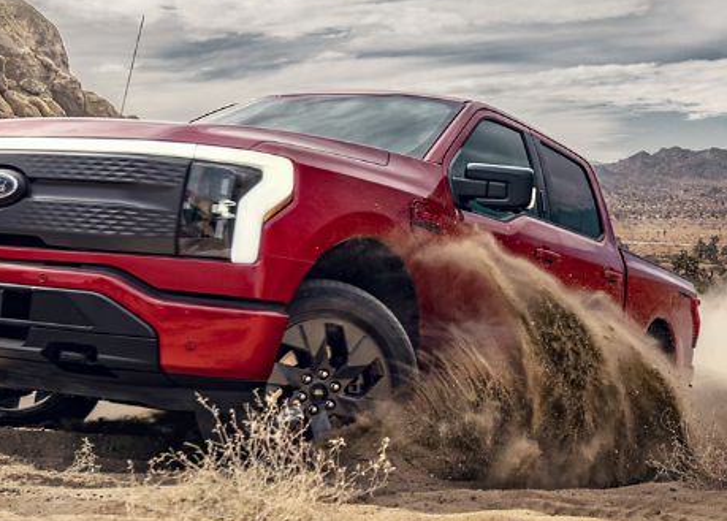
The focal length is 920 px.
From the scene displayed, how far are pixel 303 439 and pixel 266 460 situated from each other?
0.28 meters

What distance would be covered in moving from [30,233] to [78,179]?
268 mm

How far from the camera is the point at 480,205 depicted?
14.4 feet

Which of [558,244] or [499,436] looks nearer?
[499,436]

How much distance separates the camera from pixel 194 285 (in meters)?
3.26

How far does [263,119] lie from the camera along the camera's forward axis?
4982 millimetres

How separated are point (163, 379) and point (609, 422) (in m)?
2.48

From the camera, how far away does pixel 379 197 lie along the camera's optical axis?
12.6ft

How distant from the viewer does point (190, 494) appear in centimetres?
302

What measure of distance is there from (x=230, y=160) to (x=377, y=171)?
0.81 metres

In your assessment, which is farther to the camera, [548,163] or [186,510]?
[548,163]

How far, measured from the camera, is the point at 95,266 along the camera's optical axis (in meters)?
3.30

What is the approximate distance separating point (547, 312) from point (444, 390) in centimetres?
95

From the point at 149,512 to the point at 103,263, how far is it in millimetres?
894

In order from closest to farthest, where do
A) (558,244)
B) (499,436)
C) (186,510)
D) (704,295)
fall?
1. (186,510)
2. (499,436)
3. (558,244)
4. (704,295)

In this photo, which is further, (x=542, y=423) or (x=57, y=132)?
(x=542, y=423)

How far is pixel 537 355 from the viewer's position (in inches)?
179

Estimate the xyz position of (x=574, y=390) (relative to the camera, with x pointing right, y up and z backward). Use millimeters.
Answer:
(1039, -640, -4619)

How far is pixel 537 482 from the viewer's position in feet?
14.1

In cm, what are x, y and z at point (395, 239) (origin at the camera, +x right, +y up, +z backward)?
(13, 9, -391)

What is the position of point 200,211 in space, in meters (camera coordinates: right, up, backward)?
(-0.59, 0.18, -3.30)

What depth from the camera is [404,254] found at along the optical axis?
13.0 ft

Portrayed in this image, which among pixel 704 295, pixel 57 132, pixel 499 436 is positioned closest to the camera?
pixel 57 132
